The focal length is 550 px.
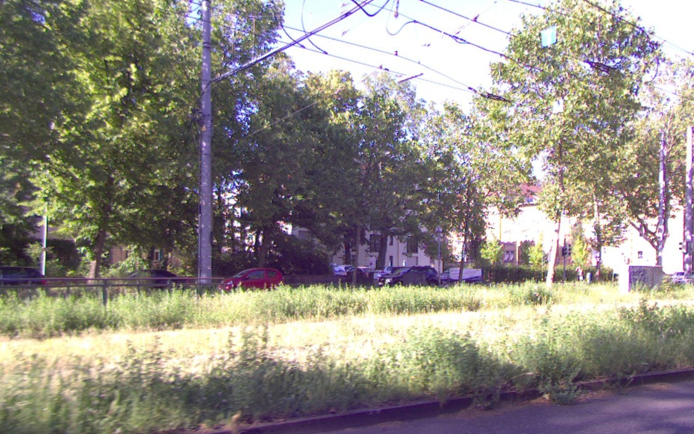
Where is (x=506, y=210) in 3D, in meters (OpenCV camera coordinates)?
(8.99, -0.33, 30.68)

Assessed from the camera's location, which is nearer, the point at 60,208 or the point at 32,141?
the point at 32,141

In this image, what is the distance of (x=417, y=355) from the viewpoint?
558 centimetres

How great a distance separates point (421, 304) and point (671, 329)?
24.0 feet

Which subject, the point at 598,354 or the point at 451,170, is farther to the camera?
the point at 451,170

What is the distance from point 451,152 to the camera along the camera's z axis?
34.4 metres

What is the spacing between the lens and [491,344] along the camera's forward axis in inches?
243

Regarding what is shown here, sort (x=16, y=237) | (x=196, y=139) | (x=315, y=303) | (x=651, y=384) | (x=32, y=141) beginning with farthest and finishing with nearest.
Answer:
(x=16, y=237), (x=196, y=139), (x=32, y=141), (x=315, y=303), (x=651, y=384)

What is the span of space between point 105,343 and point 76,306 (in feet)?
9.47

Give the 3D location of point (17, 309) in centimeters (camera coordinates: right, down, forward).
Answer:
(-630, 171, 1059)

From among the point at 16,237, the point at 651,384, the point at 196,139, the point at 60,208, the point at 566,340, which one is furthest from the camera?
the point at 16,237

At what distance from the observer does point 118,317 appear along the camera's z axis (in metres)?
10.7

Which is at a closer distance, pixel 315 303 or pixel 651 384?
pixel 651 384

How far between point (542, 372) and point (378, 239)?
2301 inches

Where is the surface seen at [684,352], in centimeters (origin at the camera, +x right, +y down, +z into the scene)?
(458, 176, 719)

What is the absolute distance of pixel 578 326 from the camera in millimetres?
7479

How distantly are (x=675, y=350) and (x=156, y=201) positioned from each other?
29.8 metres

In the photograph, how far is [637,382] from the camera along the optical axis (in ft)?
20.8

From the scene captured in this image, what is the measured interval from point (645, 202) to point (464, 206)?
920 inches

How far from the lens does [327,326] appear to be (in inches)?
403

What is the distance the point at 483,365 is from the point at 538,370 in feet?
1.97

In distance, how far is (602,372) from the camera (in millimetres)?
6262

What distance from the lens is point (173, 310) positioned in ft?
38.5
